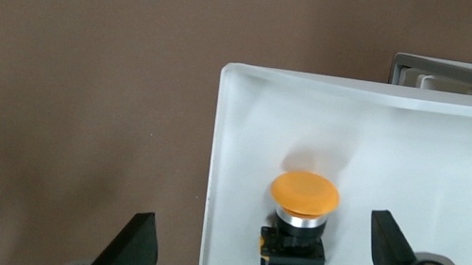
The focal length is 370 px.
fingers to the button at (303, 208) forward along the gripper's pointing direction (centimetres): 3.0
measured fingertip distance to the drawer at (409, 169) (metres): 0.103
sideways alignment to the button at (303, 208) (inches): right 0.8
